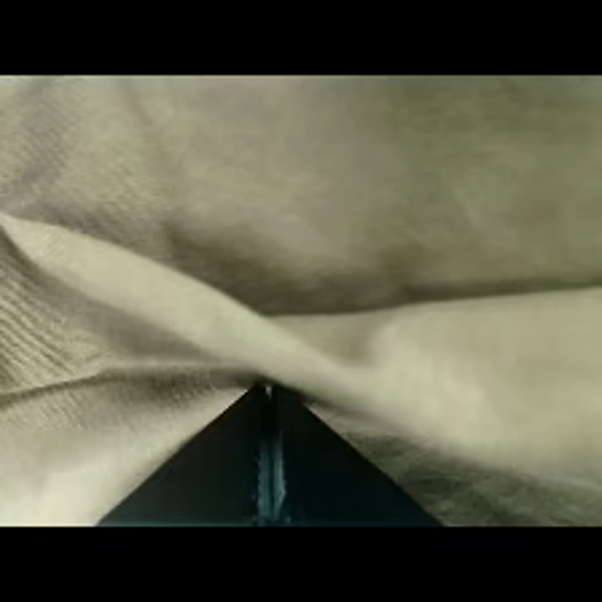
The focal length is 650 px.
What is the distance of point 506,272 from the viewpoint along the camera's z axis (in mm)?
136
